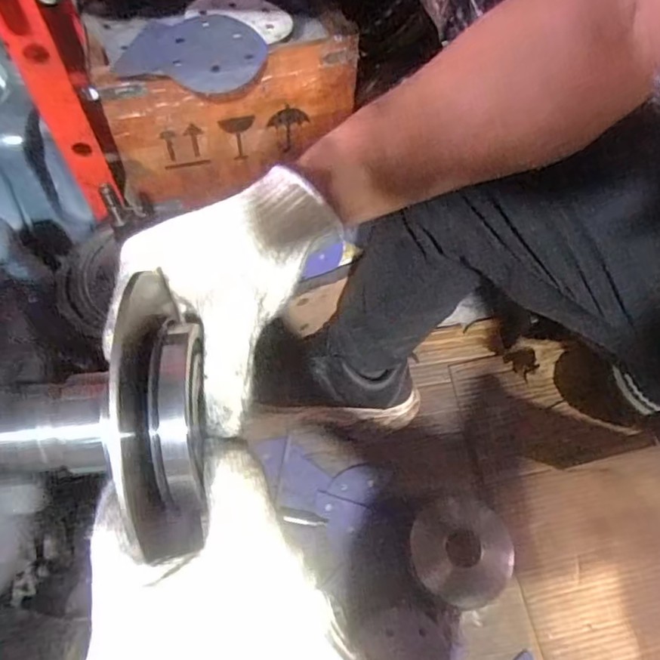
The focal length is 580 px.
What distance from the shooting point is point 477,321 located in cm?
86.4

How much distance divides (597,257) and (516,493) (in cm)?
47.8

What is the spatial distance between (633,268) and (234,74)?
1.422 feet

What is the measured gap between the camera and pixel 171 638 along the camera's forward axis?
232mm

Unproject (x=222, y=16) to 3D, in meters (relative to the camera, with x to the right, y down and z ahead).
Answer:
(-0.119, -0.346, 0.641)

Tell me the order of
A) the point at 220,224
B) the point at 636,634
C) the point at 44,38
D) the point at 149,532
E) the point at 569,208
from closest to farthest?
1. the point at 149,532
2. the point at 220,224
3. the point at 569,208
4. the point at 44,38
5. the point at 636,634

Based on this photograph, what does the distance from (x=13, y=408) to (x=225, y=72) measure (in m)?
0.454

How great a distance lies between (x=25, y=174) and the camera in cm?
72.2

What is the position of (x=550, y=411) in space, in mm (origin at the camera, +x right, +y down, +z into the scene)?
(316, 117, 832)

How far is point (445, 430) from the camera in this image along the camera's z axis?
82.4 centimetres

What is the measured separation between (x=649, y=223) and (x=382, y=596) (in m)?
0.544

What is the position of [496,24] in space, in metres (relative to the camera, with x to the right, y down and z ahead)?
(0.094, -0.172, 0.327)

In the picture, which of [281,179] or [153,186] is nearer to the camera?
[281,179]

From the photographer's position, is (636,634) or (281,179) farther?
(636,634)

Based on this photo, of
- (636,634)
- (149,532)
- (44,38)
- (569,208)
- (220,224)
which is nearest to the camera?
(149,532)

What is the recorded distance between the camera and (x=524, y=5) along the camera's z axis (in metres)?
0.325

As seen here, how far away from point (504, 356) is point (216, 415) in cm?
65.6

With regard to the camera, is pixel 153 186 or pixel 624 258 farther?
pixel 153 186

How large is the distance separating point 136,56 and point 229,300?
1.486ft

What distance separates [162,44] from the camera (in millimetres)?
617

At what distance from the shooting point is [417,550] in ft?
2.435

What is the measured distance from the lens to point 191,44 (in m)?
0.616

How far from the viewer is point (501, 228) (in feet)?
1.343
